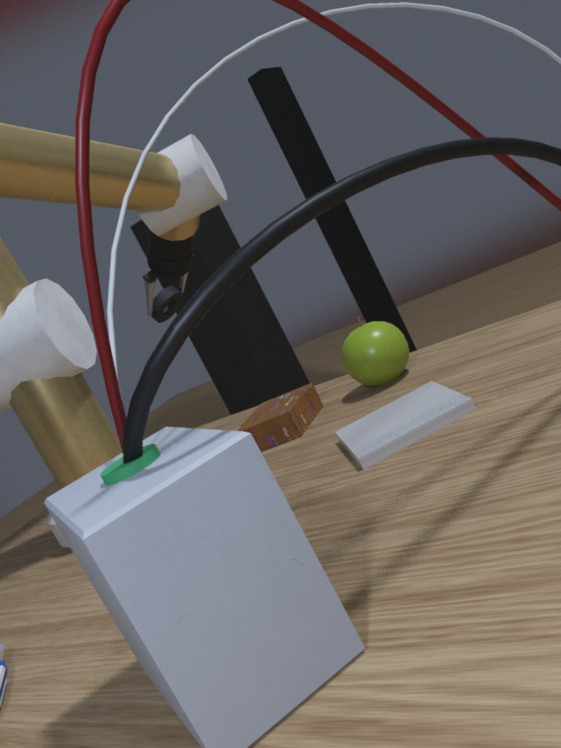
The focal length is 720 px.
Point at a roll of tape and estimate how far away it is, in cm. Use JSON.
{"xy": [166, 304], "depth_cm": 120.9}
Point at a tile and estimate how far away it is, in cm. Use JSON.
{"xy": [403, 422], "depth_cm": 55.2}
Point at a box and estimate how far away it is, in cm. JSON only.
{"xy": [283, 417], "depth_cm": 69.3}
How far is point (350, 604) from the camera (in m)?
0.358
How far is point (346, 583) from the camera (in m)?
0.380
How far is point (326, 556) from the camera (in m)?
0.421
